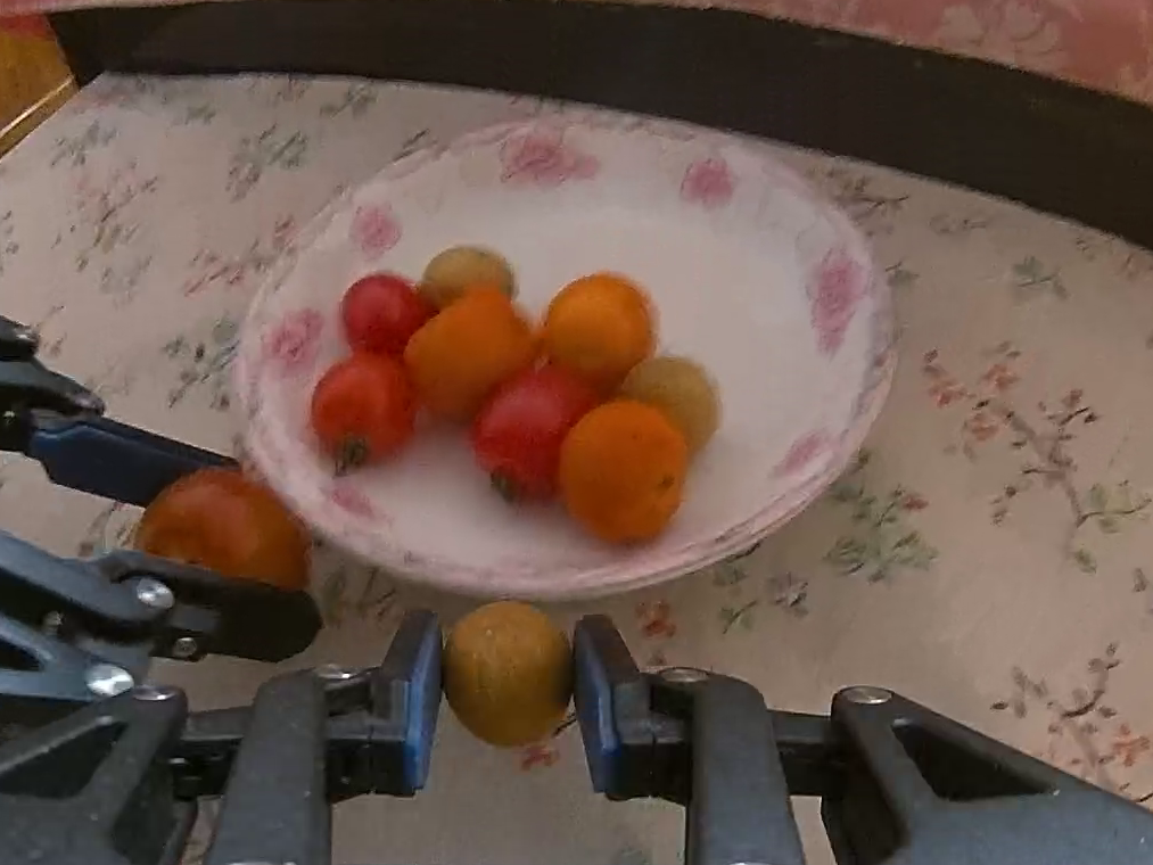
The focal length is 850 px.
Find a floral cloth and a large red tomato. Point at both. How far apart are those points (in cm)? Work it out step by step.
Floral cloth: at (1021, 558), depth ≈ 19.3 cm
Large red tomato: at (523, 429), depth ≈ 20.9 cm
Offset across the image ≈ 13.6 cm
Depth offset = 20.9 - 19.3 = 1.6 cm
Straight-line distance = sqrt(offset across the image^2 + depth offset^2) = sqrt(13.6^2 + 1.6^2) = 13.7 cm
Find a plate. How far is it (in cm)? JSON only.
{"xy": [763, 285], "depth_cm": 24.9}
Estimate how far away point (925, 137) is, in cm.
27.5
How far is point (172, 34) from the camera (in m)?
0.414
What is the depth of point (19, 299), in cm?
32.8
